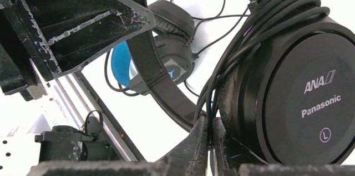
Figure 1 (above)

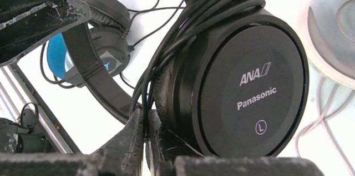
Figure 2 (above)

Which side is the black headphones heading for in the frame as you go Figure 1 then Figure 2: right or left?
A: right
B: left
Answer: B
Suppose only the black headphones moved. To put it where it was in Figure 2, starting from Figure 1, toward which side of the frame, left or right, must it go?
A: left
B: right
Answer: A
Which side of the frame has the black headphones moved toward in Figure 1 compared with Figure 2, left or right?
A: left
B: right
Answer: B
